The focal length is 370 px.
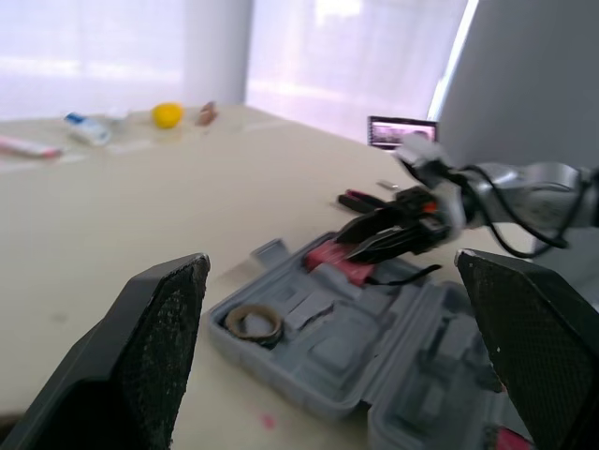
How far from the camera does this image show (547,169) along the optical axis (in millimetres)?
358

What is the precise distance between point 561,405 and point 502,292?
0.025 metres

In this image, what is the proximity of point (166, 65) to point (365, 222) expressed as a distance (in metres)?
0.757

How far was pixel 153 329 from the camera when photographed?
0.220 feet

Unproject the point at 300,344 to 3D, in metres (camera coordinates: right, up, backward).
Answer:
(-0.001, -0.083, -0.259)

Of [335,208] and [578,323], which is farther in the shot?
[335,208]

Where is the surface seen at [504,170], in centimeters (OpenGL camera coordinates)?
(20.2, 5.6, -36.4)

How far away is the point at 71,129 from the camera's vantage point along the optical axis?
60.2 cm

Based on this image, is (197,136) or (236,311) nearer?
(236,311)

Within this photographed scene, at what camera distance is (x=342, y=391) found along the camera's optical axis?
231mm

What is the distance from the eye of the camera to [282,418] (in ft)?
0.709

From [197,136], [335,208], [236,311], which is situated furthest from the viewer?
[197,136]

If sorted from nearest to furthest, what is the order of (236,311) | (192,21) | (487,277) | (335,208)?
(487,277) < (236,311) < (335,208) < (192,21)

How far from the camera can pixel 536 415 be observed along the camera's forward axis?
7.0 cm

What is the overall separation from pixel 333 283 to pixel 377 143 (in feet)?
2.663

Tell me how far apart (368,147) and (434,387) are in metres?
0.635

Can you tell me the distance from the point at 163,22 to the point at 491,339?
0.979 m

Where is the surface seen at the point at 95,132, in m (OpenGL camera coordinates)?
(-0.329, 0.149, -0.581)

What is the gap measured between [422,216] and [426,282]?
65mm

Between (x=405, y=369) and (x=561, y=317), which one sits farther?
(x=405, y=369)

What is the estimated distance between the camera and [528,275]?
0.247 feet

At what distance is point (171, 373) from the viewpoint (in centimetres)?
7.5

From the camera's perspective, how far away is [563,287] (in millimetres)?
72
